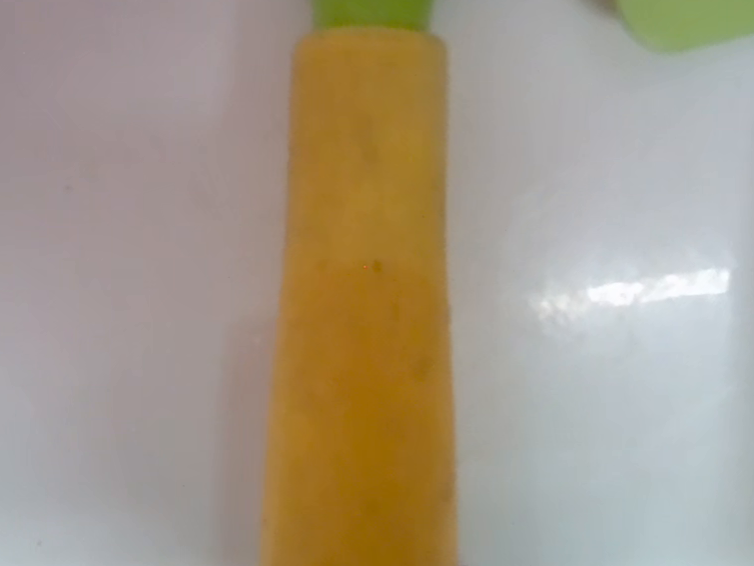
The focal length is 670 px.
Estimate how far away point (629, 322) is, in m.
0.090
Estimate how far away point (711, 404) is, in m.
0.092
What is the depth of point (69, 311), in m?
0.098
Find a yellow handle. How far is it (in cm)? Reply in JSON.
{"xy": [358, 502], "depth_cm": 7.1}
